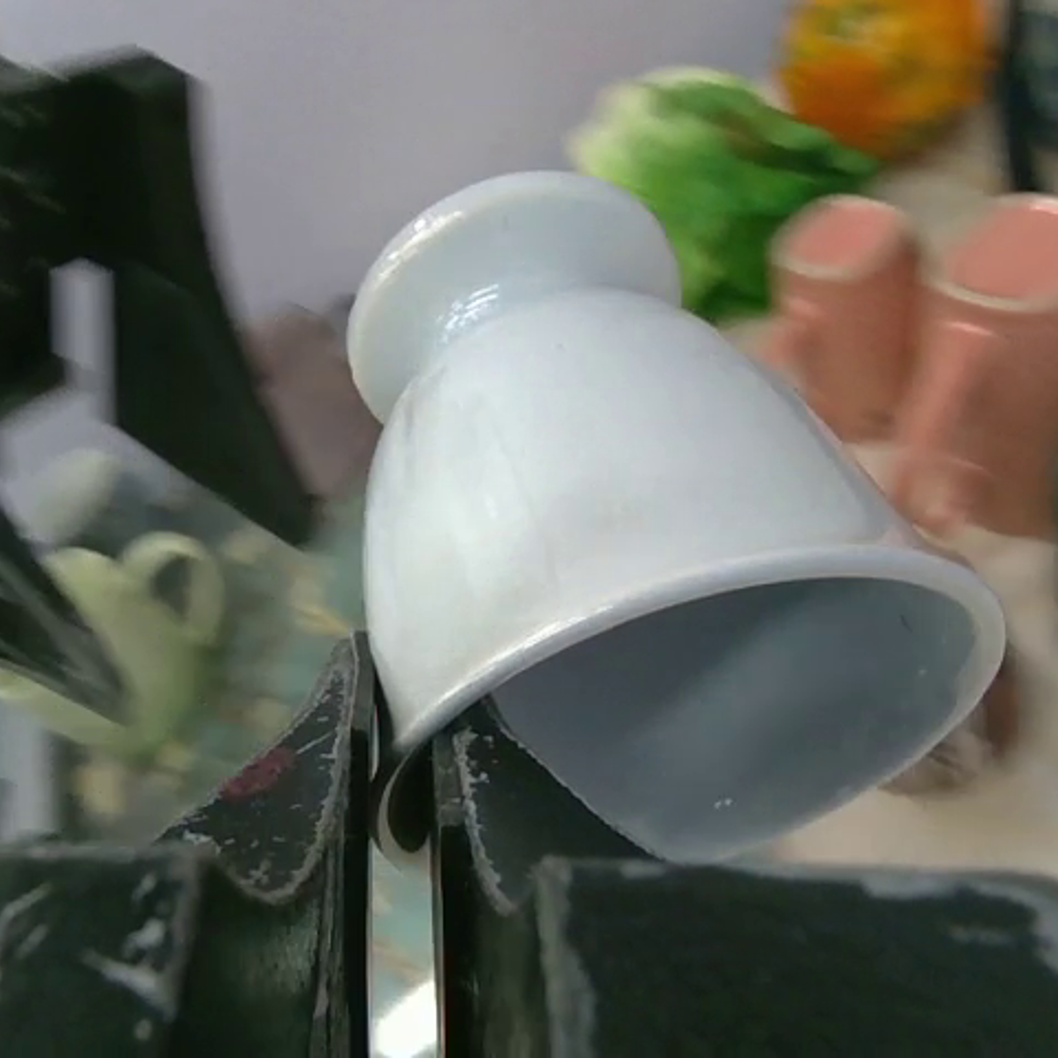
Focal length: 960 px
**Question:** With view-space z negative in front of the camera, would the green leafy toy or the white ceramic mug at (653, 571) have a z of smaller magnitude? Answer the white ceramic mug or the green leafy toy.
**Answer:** the white ceramic mug

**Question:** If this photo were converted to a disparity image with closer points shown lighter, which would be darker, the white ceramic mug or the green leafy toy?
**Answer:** the green leafy toy

